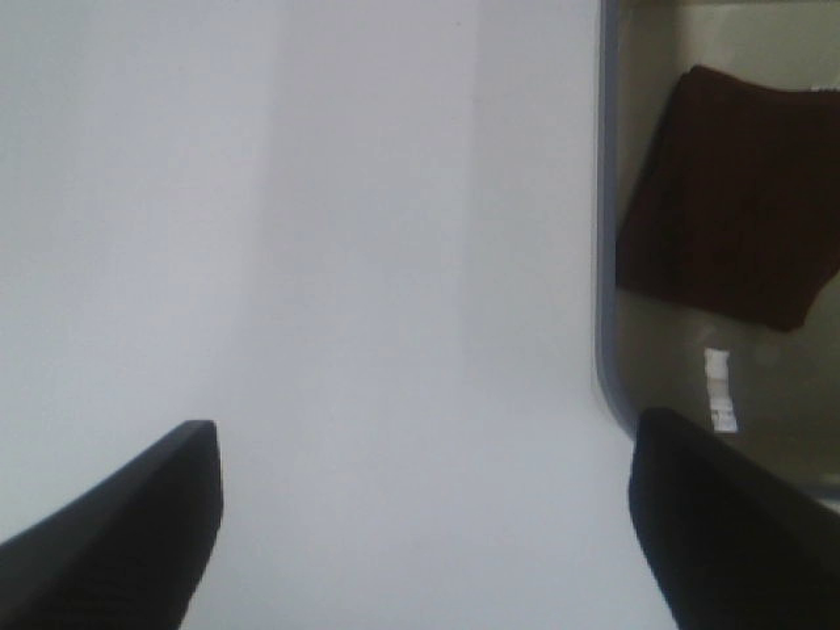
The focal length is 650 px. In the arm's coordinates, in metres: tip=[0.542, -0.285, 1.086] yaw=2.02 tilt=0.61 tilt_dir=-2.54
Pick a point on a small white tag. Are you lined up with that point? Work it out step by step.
Small white tag: at (718, 387)
Where the gripper would land if it went straight down: (460, 452)
Error right in the picture ≈ 0.166 m
Error up in the picture ≈ 0.042 m
Picture right, in the arm's axes = (cos(yaw), sin(yaw)) = (cos(2.02), sin(2.02)) = (-0.434, 0.901)
Picture up, in the arm's axes = (-sin(yaw), cos(yaw)) = (-0.901, -0.434)
Move = error right × picture right + error up × picture up = 0.166 × (-0.434, 0.901) + 0.042 × (-0.901, -0.434) = (-0.110, 0.131) m
Target = tip + move = (0.542, -0.285) + (-0.110, 0.131) = (0.432, -0.154) m
Length of the move = √((-0.110)² + 0.131²) = 0.171 m
Lined up (within 0.02 m)? 0.171 ≥ 0.02, so no
